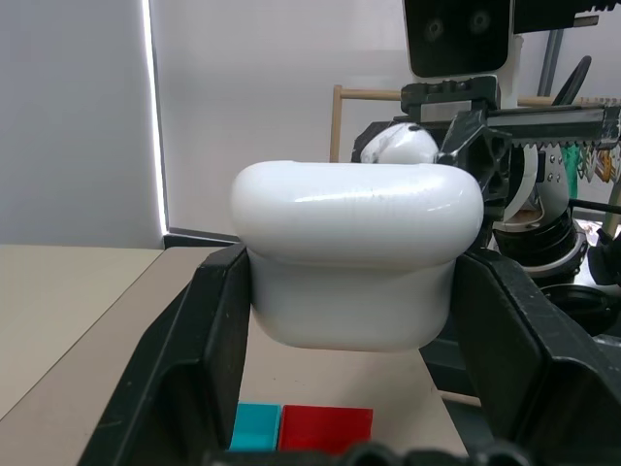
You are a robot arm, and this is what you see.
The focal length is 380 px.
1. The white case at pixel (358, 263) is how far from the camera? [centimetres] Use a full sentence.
In camera coordinates, the white case at pixel (358, 263) has a depth of 8.3 centimetres.
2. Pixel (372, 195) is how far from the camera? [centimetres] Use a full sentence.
In camera coordinates, pixel (372, 195) has a depth of 7.8 centimetres.
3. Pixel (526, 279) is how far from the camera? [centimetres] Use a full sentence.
In camera coordinates, pixel (526, 279) has a depth of 7.3 centimetres.
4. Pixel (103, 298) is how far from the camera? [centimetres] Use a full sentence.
In camera coordinates, pixel (103, 298) has a depth of 53.6 centimetres.
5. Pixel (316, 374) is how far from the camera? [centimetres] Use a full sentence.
In camera coordinates, pixel (316, 374) has a depth of 38.9 centimetres.
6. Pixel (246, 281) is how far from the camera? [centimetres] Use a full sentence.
In camera coordinates, pixel (246, 281) has a depth of 9.6 centimetres.
